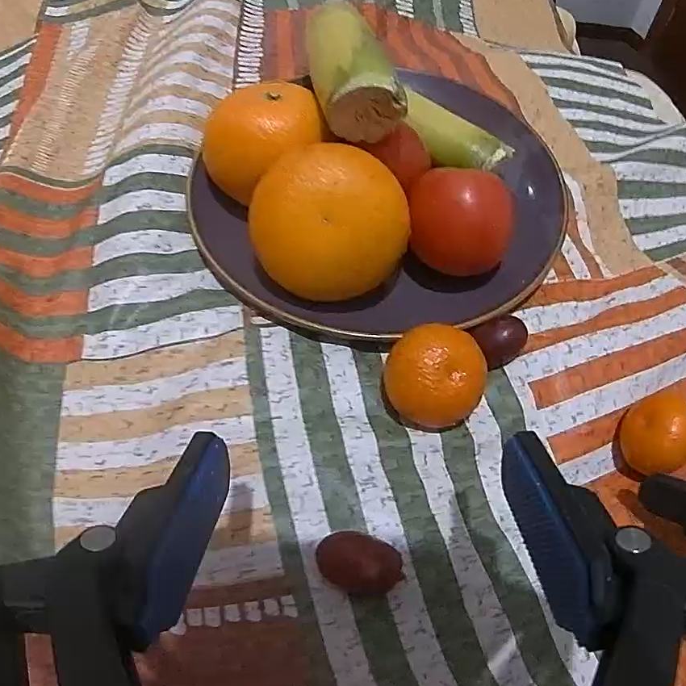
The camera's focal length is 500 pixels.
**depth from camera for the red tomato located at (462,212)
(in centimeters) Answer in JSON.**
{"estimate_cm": 19.4}

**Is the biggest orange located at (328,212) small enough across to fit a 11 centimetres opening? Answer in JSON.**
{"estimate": true}

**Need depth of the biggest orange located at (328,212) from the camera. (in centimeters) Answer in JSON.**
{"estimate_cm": 17.9}

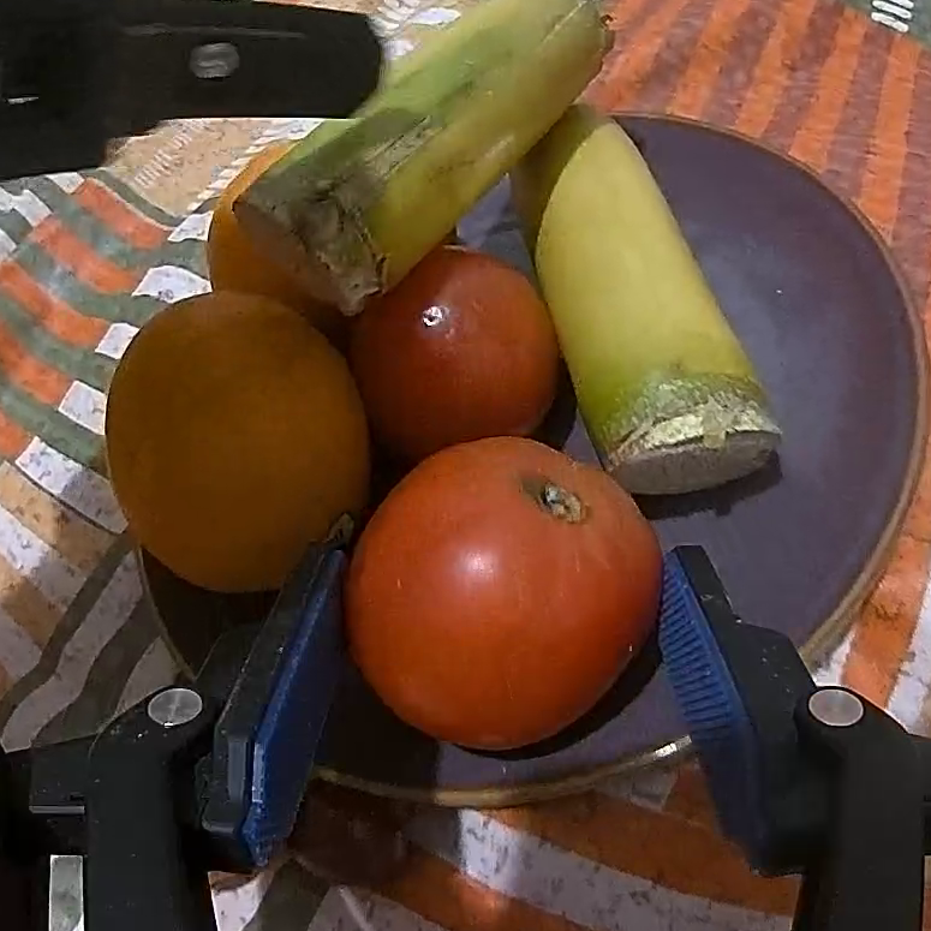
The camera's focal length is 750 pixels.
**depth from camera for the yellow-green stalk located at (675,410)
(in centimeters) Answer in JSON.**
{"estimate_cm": 12.8}

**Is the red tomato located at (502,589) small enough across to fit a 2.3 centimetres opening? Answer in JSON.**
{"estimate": false}

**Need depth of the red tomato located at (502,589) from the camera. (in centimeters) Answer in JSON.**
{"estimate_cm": 9.8}

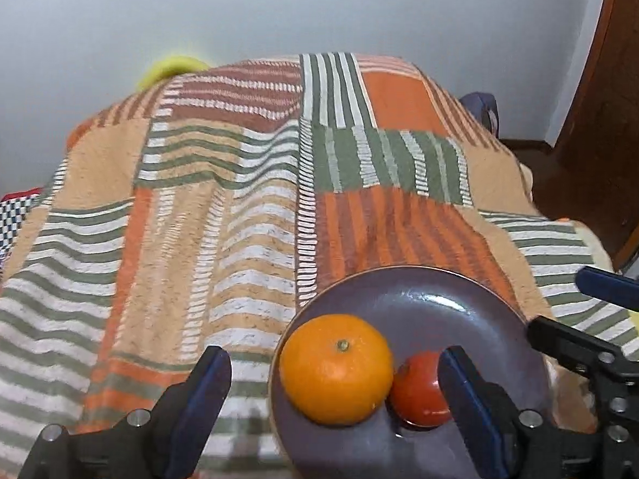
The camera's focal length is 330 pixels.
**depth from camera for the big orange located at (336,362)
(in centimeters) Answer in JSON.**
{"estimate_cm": 17.3}

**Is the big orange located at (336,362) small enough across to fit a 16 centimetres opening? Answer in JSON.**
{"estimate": true}

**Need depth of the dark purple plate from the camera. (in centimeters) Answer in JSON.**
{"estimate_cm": 17.4}

